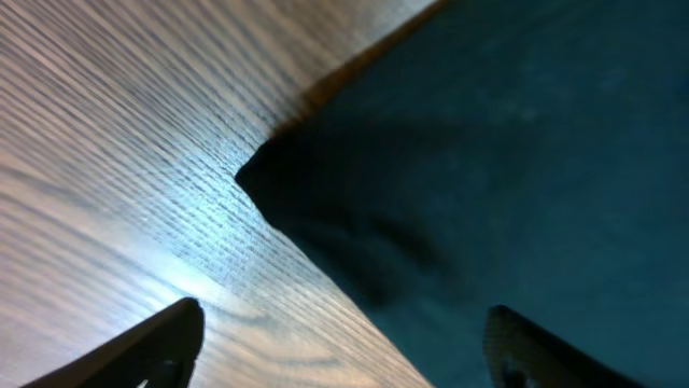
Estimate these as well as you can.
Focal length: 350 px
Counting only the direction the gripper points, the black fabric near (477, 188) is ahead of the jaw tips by 3.6 cm.
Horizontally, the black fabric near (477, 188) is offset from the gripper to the right.
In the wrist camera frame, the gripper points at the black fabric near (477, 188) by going up.
